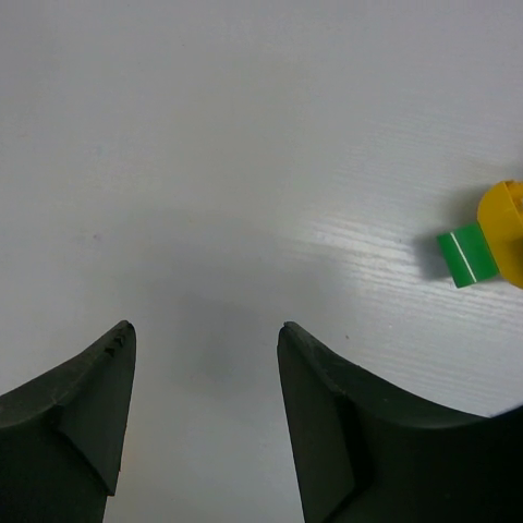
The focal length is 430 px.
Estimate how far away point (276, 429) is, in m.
0.301
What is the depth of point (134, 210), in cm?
32.6
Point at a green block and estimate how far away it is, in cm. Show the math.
Position in the image: (463, 245)
Endpoints: (457, 229), (478, 280)
Size in the image = sqrt((478 - 457)^2 + (280 - 229)^2) = 55 px
Physical size: about 3.0 cm
Distance = focal length * physical size / size in the image = 430 * 3.0 / 55 = 23.5 cm
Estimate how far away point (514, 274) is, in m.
0.229
